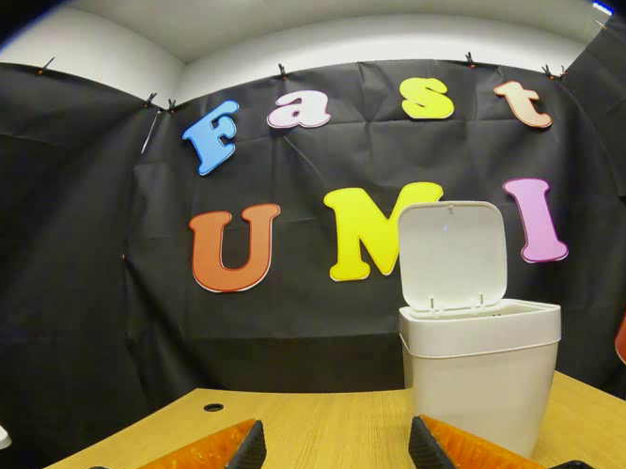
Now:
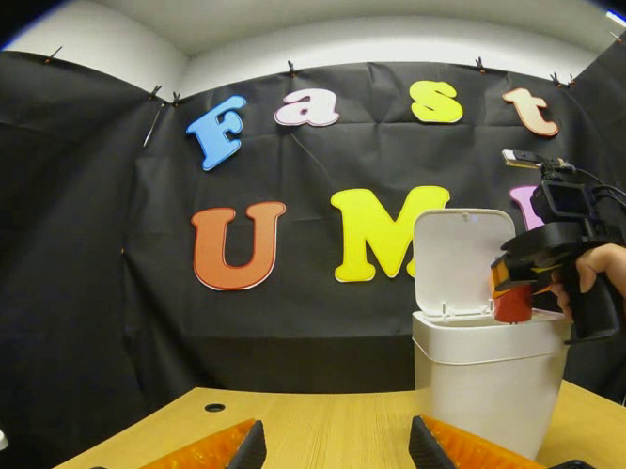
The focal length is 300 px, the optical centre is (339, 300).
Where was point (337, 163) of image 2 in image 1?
[330, 163]
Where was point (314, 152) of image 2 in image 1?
[306, 153]
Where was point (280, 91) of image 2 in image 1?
[272, 94]
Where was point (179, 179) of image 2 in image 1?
[176, 184]
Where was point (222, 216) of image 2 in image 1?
[218, 219]
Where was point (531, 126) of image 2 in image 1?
[523, 118]
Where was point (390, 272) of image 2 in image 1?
[385, 269]
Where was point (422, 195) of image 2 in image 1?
[414, 192]
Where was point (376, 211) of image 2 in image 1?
[369, 209]
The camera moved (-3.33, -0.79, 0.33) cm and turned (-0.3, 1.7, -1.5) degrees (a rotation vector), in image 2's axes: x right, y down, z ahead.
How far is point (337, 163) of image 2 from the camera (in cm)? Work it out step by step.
In image 1: (330, 163)
Lens distortion: too large to triangulate
Estimated depth ≈ 76.4 cm
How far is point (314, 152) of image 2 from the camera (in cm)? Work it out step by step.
In image 1: (306, 153)
Lens distortion: too large to triangulate
Estimated depth ≈ 76.5 cm
